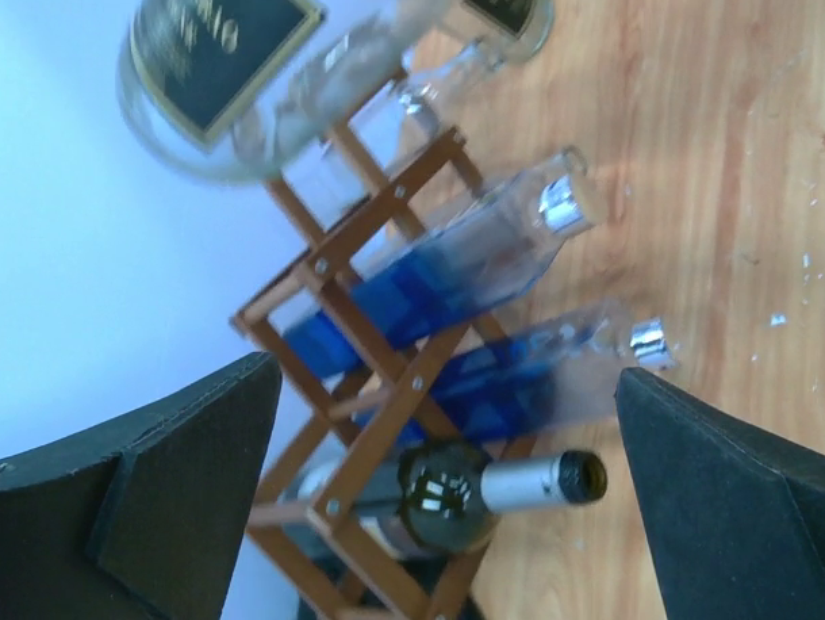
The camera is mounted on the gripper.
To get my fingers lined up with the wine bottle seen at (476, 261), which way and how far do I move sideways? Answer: Right 1.4 centimetres
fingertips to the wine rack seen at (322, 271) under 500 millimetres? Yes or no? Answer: Yes
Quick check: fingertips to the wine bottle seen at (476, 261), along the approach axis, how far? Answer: 17.5 centimetres
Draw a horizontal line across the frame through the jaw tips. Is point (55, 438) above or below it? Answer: Below
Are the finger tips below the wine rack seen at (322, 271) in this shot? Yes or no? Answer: Yes
